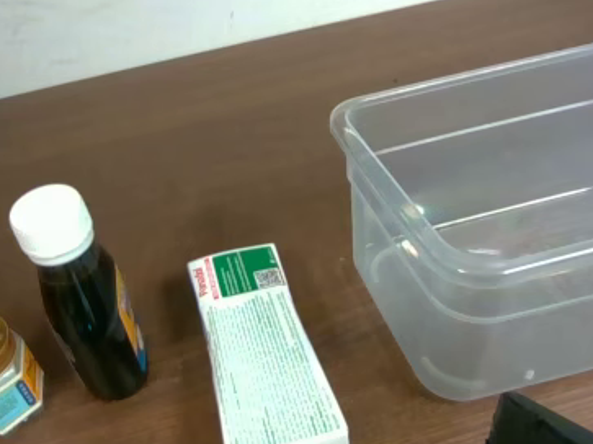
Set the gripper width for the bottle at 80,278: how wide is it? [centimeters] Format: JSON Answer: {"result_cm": 3.4}
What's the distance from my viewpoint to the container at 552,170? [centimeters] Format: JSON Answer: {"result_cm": 32.5}
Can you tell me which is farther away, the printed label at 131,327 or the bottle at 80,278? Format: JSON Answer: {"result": "printed label"}
